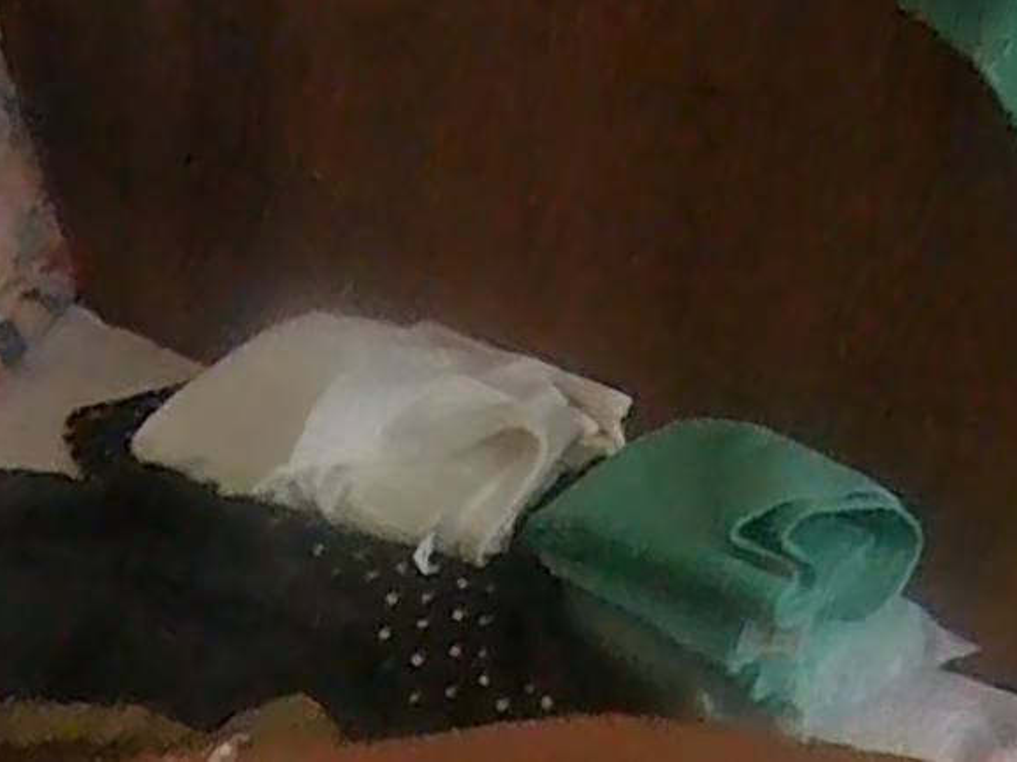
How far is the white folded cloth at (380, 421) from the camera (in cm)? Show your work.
Edge pixels: (133, 452), (629, 399)
Actual size ≈ 28.6 cm
Apparent size = √((629 − 133)² + (452 − 399)²) = 499 px
Focal length ≈ 1220 px
Distance = focal length × actual size / apparent size = 1220 × 28.6 / 499 = 69.9 cm
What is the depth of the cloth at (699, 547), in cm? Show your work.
Edge pixels: (525, 527), (922, 547)
Actual size ≈ 18.9 cm
Apparent size = √((922 − 525)² + (547 − 527)²) = 398 px
Distance = focal length × actual size / apparent size = 1220 × 18.9 / 398 = 57.9 cm
